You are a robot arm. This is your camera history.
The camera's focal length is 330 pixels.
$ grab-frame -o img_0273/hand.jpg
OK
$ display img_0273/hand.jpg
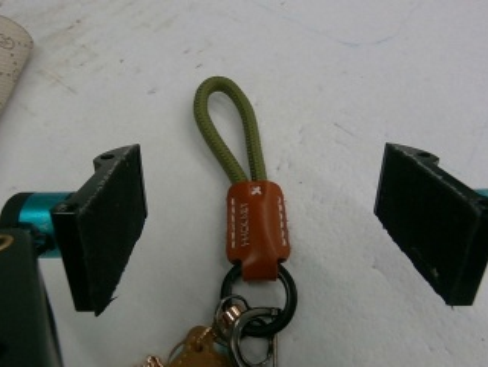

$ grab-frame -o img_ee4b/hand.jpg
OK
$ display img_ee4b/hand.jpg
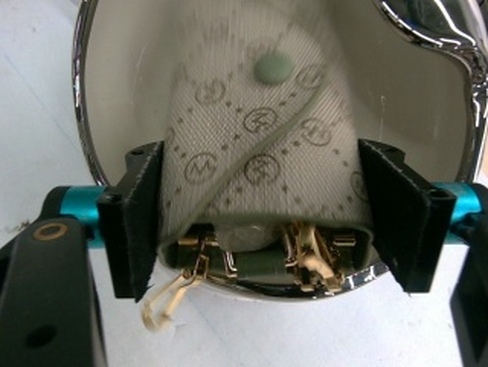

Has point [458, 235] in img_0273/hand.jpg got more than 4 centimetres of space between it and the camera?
Yes
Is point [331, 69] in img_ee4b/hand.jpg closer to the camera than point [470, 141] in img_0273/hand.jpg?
Yes
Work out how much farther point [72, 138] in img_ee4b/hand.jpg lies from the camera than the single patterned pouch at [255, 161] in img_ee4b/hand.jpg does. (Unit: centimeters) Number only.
7.7
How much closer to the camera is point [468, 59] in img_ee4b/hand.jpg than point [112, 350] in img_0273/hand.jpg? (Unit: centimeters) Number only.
2.4
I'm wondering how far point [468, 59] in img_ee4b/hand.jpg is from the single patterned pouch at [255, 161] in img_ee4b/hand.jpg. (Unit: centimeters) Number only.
6.2
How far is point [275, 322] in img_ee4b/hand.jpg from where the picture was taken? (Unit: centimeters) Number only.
17.6
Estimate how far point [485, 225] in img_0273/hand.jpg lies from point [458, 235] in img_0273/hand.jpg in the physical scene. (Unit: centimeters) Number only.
0.7
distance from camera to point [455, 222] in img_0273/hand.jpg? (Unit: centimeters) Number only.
7.7
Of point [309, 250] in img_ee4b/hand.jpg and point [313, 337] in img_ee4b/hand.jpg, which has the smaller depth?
point [309, 250] in img_ee4b/hand.jpg
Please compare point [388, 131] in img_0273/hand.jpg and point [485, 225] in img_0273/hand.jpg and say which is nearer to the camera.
point [485, 225] in img_0273/hand.jpg
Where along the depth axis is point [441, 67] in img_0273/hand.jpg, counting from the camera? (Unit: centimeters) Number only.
20.7
